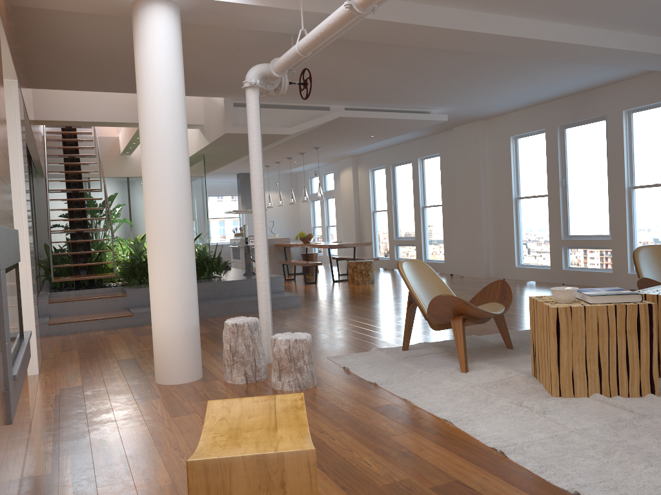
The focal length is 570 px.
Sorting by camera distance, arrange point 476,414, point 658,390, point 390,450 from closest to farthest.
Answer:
point 390,450
point 476,414
point 658,390

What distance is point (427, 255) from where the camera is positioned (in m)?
11.8

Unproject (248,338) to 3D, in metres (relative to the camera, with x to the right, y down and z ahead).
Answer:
(-0.56, 0.61, 3.87)

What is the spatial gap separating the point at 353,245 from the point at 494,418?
7.49 m

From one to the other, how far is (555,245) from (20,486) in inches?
308

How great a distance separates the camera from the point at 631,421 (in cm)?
275

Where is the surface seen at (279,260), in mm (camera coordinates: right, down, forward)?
(-1151, 282, 12843)

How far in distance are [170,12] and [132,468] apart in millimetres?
2922

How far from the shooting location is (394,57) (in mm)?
5806

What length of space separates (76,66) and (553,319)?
488cm

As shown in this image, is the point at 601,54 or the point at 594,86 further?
the point at 594,86

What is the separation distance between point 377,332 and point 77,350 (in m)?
2.80

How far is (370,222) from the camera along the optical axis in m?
13.7

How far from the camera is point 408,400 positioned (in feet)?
10.8

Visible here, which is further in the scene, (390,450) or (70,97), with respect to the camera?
(70,97)

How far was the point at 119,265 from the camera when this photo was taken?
775 centimetres

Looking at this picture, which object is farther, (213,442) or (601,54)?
(601,54)

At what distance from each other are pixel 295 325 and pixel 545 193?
4.90m

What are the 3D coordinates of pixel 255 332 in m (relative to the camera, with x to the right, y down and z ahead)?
(-0.51, 0.58, 3.91)

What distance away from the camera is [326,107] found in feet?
26.0

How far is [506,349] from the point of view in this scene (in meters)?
4.41

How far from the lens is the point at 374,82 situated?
679cm

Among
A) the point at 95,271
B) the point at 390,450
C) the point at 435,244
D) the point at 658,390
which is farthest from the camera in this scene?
the point at 435,244
